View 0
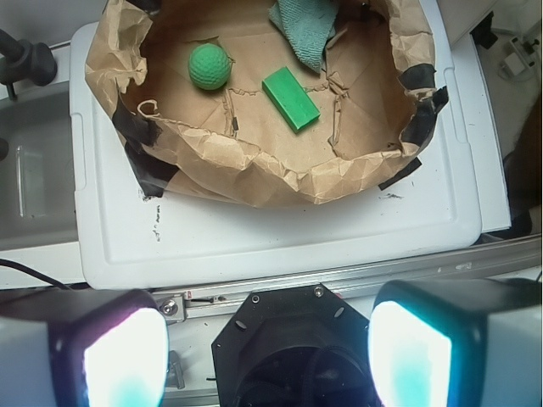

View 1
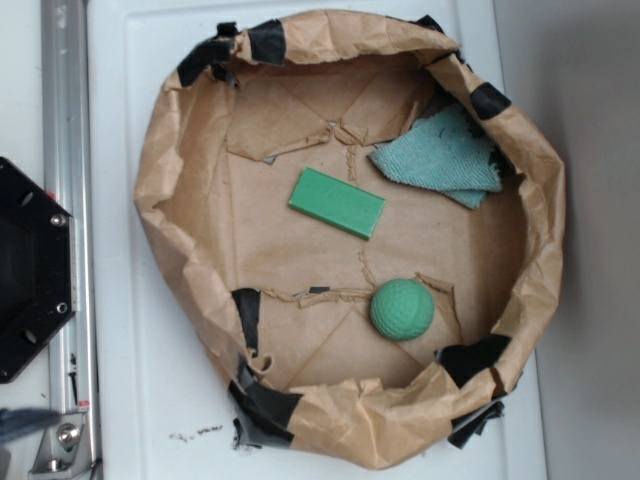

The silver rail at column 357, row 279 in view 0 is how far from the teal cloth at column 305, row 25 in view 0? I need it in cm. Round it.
roughly 25 centimeters
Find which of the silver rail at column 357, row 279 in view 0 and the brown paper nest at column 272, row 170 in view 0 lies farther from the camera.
the silver rail
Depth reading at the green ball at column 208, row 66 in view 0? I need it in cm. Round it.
roughly 26 centimeters
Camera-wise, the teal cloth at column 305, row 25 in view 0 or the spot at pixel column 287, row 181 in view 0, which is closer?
the spot at pixel column 287, row 181 in view 0
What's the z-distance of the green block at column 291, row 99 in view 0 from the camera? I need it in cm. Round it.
roughly 27 centimeters
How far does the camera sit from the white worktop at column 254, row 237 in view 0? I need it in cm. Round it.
roughly 28 centimeters
